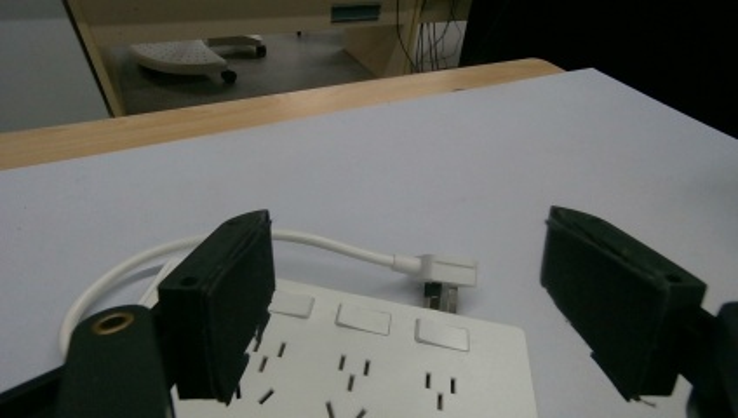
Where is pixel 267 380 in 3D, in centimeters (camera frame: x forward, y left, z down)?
(18.1, 4.9, 8.2)

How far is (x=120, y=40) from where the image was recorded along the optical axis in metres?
1.17

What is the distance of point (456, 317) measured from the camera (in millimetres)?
218

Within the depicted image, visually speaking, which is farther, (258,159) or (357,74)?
(357,74)

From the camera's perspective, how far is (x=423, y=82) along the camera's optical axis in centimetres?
54.4

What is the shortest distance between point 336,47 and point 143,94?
1.07 meters

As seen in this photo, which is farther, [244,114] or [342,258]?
[244,114]

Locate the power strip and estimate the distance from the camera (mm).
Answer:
(383,366), 192 mm

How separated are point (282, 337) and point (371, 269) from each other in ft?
0.29

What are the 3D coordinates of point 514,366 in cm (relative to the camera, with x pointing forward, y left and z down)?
(20.0, -7.7, 8.4)

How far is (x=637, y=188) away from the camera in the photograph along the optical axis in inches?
14.85

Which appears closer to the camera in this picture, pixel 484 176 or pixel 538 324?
pixel 538 324

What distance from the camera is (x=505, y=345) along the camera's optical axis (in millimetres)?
209

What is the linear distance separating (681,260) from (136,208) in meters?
0.44

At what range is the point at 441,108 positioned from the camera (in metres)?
0.45

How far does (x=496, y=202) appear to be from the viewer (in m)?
0.34

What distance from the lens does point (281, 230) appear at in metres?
0.23

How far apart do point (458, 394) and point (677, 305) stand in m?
0.14
